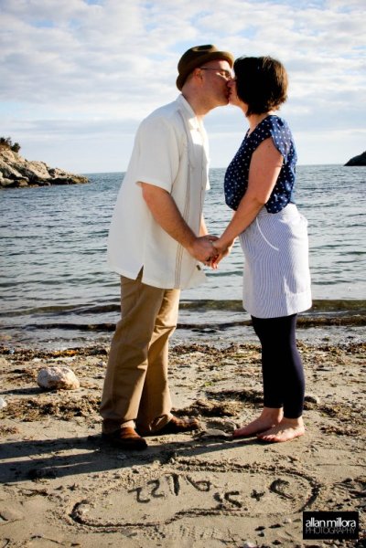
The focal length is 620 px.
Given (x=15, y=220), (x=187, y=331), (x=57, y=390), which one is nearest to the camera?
(x=57, y=390)

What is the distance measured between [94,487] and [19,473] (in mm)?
464

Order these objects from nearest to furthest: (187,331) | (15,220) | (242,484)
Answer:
(242,484)
(187,331)
(15,220)

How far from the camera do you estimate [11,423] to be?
4242mm

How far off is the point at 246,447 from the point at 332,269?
8.83 m

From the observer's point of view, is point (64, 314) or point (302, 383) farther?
point (64, 314)

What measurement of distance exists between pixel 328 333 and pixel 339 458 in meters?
4.08

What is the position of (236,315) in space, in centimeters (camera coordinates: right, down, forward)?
(76, 59, 879)

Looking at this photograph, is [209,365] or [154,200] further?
[209,365]

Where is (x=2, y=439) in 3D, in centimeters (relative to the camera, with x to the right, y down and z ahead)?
(-115, 105, 393)

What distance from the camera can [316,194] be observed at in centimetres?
3925

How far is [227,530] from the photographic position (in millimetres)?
2832

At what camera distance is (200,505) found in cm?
307

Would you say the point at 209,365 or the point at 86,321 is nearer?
the point at 209,365

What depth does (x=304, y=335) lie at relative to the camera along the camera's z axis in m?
7.51

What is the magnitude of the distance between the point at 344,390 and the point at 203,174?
85.4 inches

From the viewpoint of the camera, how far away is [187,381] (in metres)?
5.33

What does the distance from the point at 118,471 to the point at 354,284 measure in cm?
798

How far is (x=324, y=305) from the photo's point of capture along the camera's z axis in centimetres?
912

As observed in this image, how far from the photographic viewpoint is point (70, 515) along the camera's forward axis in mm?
2998

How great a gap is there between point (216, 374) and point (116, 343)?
188 cm

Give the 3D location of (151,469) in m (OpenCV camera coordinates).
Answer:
(-0.18, 1.11, 3.49)

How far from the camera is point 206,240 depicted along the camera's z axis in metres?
3.66
